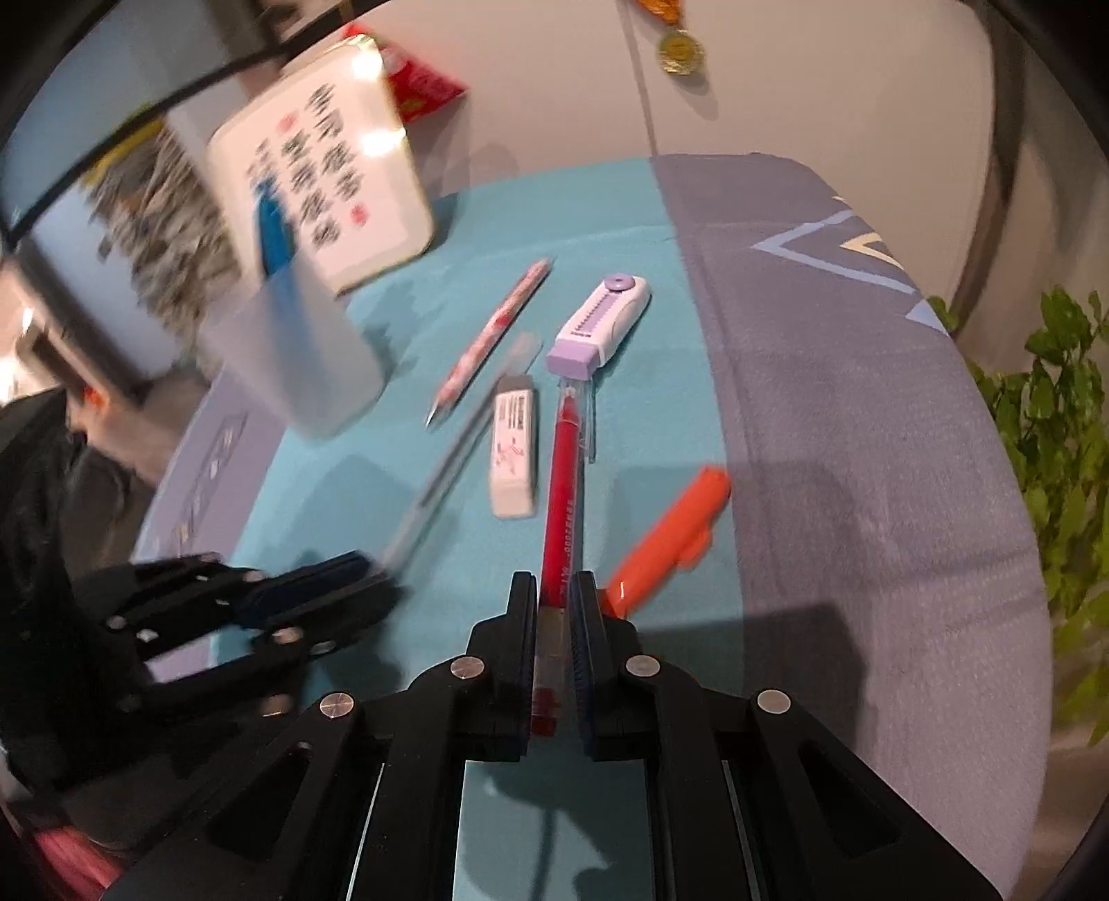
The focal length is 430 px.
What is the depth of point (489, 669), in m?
0.08
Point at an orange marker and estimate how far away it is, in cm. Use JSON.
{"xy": [679, 539], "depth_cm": 13.1}
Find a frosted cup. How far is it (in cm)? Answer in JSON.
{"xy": [286, 339], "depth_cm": 16.7}
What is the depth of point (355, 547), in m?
0.17
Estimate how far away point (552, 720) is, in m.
0.11
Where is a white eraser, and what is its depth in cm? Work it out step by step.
Pixel: (513, 405)
Opposite edges: (492, 447), (535, 447)
Size in pixels = 535 - 492 = 43 px
Real size ≈ 1.7 cm
Depth = focal length * real size / size in pixels = 430 * 1.7 / 43 = 17.0 cm
